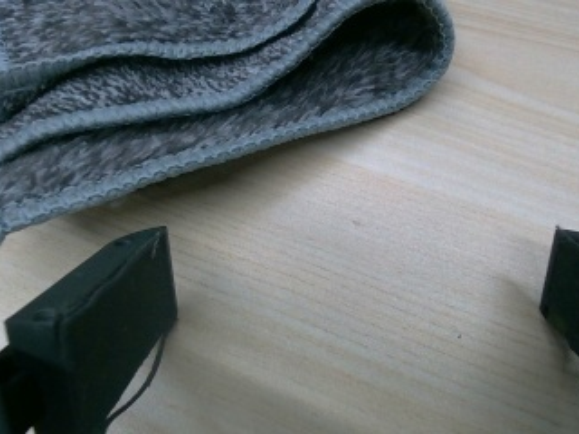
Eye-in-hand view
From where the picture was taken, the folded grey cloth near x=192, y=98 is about 113 millimeters away.
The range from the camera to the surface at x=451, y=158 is 121 millimeters.
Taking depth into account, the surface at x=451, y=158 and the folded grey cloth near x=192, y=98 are 80 millimeters apart.
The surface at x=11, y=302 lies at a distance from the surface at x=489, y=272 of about 129 millimeters.
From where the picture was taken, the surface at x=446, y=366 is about 95 millimeters away.
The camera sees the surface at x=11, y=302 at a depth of 109 millimeters.
